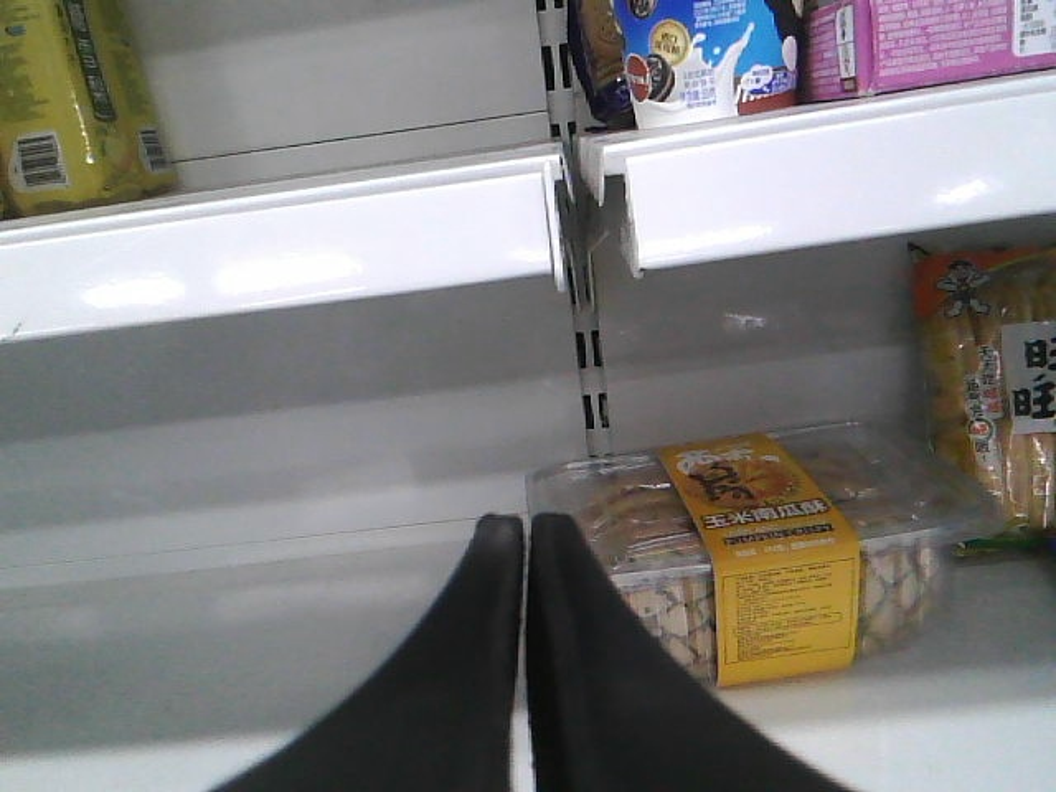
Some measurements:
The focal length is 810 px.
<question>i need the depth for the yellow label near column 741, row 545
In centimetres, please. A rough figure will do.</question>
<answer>43</answer>
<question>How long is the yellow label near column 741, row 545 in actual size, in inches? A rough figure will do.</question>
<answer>6</answer>
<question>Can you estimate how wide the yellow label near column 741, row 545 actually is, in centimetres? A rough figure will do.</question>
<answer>8</answer>
